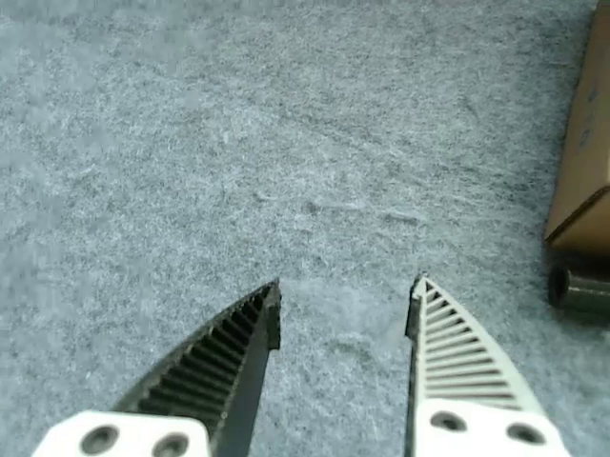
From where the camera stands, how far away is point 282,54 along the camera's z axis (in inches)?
9.58

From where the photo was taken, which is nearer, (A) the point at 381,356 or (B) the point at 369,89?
(A) the point at 381,356

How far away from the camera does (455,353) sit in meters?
0.10

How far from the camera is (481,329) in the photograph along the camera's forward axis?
0.337 ft

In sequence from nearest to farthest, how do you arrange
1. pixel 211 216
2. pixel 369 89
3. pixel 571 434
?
1. pixel 571 434
2. pixel 211 216
3. pixel 369 89

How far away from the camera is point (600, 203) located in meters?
0.14

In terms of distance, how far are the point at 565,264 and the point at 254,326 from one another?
125mm

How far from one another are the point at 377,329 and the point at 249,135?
0.12 m

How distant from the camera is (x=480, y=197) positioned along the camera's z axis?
0.635 ft

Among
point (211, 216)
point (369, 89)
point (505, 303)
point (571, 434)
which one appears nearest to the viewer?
point (571, 434)

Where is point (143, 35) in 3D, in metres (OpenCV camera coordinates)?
(-0.098, -0.117, 0.262)

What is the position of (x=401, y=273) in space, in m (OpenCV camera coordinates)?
(0.041, 0.019, 0.182)

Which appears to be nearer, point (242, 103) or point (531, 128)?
point (531, 128)

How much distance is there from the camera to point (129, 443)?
0.07m

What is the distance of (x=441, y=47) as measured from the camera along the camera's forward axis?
0.23 meters

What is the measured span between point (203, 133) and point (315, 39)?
3.36 inches

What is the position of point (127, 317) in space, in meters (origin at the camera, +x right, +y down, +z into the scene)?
(-0.077, 0.039, 0.187)

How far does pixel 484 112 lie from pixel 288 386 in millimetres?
159

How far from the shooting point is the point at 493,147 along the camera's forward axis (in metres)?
0.20

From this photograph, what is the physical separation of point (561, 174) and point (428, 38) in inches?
4.11

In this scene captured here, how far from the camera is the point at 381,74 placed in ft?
0.75

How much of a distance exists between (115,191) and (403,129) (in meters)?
0.15

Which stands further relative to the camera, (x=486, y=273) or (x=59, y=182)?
(x=59, y=182)
